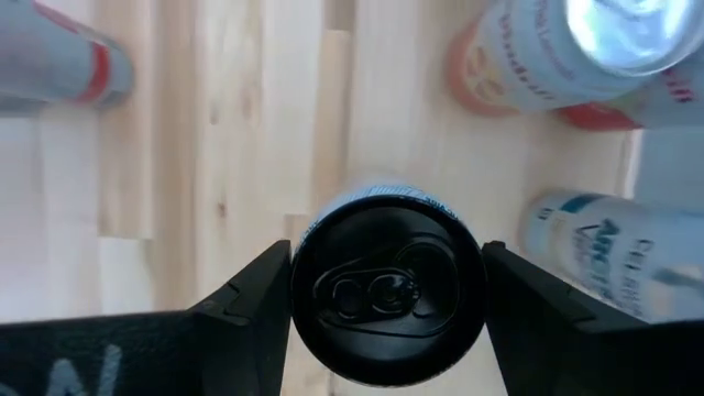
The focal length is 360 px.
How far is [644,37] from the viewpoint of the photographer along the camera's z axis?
0.408ft

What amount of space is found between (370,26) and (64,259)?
30.2 cm

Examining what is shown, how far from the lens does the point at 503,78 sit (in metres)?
0.166

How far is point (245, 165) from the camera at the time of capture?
285 millimetres

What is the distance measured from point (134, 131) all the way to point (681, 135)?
442 mm

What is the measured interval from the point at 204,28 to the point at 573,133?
0.282 m

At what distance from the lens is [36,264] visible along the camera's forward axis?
0.951 ft

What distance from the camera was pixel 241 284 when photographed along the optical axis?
7.6 cm

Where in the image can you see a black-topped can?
(387, 288)

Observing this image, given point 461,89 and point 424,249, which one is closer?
point 424,249

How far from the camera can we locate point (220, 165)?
0.285 meters

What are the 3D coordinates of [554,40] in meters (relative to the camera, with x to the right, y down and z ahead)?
(0.072, -0.058, 0.128)

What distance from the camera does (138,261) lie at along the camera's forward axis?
292 millimetres

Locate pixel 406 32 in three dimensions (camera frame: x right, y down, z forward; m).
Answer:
(0.033, -0.111, 0.234)

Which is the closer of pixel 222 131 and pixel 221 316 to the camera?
pixel 221 316

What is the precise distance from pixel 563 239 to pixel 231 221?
0.237m

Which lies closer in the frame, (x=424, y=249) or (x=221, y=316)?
(x=221, y=316)

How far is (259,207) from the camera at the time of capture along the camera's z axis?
28.9 centimetres
